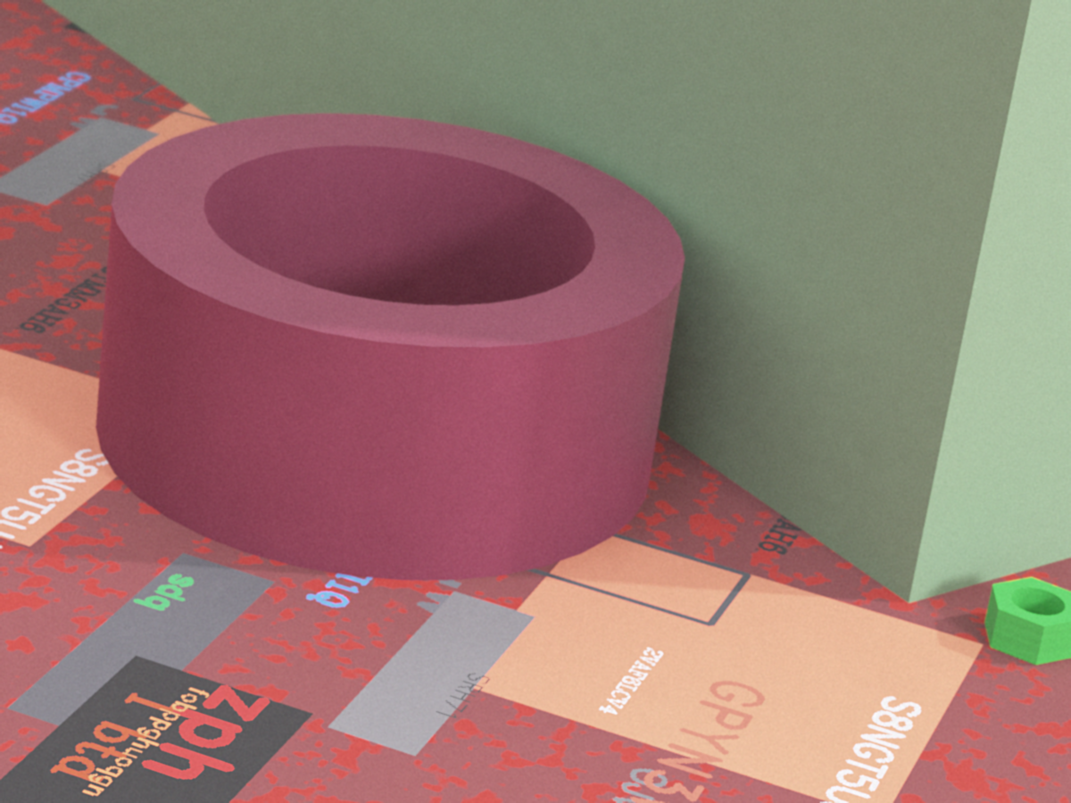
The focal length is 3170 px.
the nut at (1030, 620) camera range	58.3 cm
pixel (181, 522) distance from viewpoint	59.3 cm
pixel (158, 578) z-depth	57.4 cm
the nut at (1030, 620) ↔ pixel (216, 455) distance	15.3 cm
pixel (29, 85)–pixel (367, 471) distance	24.6 cm
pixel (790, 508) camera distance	62.5 cm
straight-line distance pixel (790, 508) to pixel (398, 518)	8.8 cm
